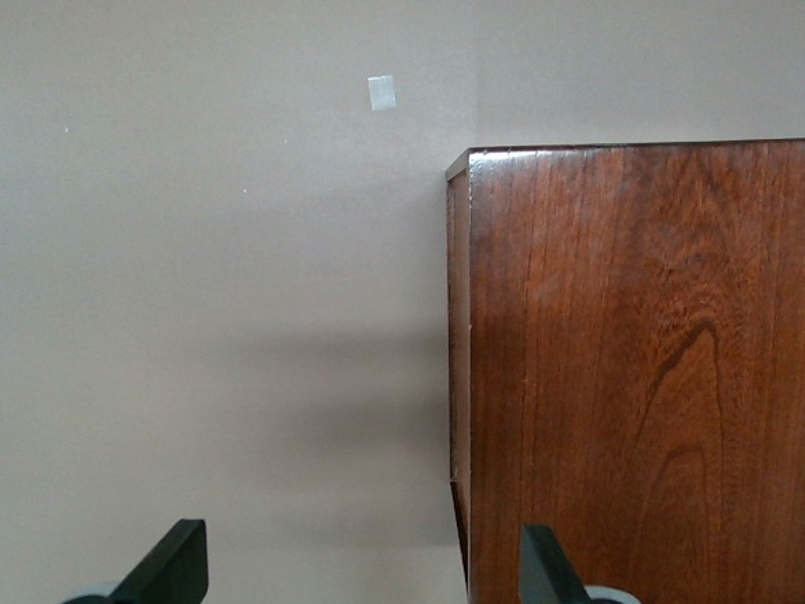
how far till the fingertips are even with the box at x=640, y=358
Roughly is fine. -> 19 centimetres.
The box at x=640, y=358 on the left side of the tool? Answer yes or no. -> No.
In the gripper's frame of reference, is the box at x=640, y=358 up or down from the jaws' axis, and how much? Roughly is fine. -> Up 3 centimetres.
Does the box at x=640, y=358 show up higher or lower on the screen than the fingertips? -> Higher.
